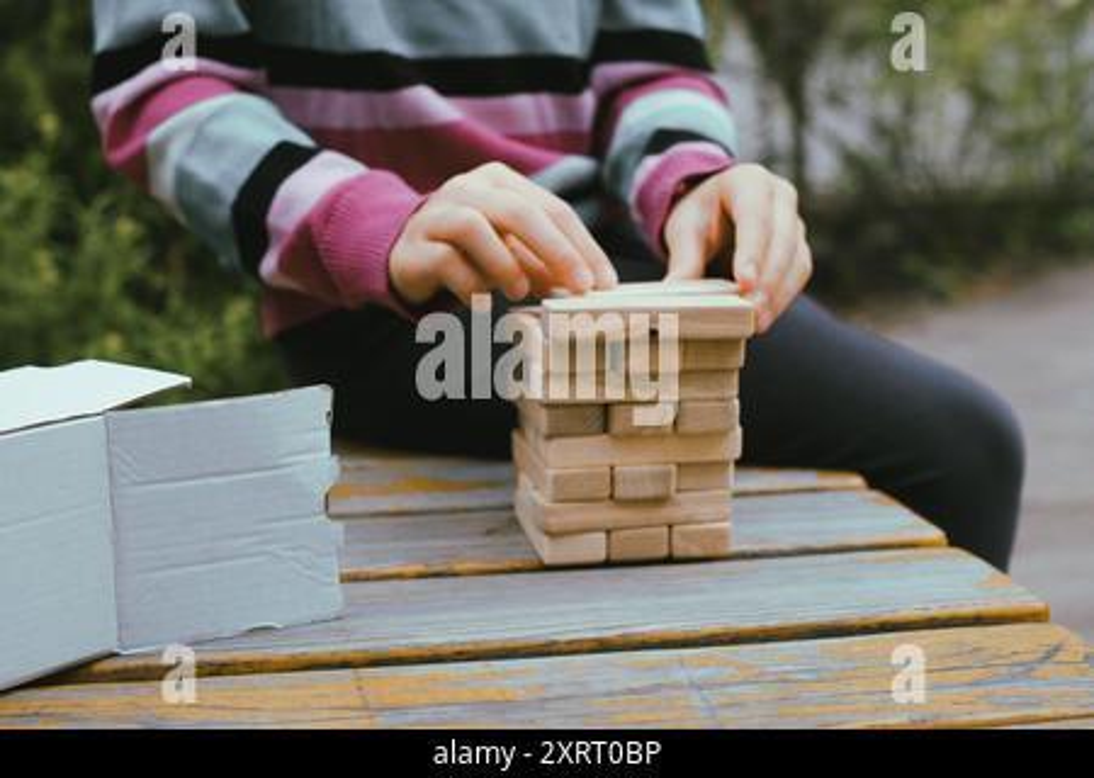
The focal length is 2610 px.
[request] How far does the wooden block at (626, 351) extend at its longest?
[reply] 7.6cm
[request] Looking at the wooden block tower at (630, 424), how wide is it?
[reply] 8.0cm
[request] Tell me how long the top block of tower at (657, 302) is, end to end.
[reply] 7.4cm
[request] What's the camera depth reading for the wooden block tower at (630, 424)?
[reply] 92.2cm
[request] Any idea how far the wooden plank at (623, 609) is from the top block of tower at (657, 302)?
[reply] 10.8cm
